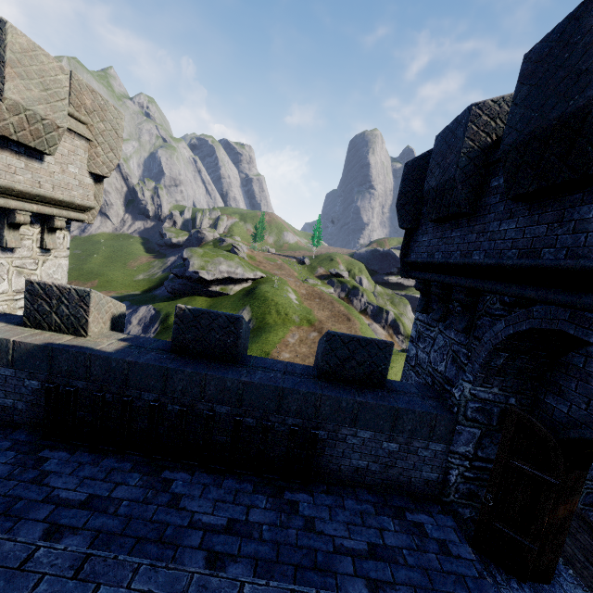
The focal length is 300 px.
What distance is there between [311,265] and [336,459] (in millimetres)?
65806

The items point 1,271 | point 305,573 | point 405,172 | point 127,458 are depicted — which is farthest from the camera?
point 405,172

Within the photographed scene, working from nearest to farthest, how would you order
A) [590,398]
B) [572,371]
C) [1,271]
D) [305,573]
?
1. [305,573]
2. [590,398]
3. [572,371]
4. [1,271]

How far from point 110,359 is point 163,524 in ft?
9.10

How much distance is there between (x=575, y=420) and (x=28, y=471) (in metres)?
8.40

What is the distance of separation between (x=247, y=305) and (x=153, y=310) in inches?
581

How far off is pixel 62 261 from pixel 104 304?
133 inches

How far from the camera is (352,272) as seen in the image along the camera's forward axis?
70.6m

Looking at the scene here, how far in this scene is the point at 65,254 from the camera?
27.2 feet

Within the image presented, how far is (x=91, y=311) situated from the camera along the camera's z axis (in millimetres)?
5875

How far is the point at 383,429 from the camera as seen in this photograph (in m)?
5.35

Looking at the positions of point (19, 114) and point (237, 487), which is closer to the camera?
point (237, 487)

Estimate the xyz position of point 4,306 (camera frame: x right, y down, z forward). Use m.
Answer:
(-6.70, 0.22, 6.80)

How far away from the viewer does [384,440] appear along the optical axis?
5.38 m

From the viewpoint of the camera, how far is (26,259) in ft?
23.4

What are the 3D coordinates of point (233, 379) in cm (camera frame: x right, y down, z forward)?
(-113, 148, 530)

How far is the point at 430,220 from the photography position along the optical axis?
649cm

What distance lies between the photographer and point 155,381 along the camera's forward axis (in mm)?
5336

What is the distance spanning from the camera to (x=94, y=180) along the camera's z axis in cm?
824

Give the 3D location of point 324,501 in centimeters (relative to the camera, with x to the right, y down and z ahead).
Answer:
(48, 349, 504)

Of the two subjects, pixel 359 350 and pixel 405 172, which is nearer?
pixel 359 350

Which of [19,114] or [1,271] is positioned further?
[1,271]

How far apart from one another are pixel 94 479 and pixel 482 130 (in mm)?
8621
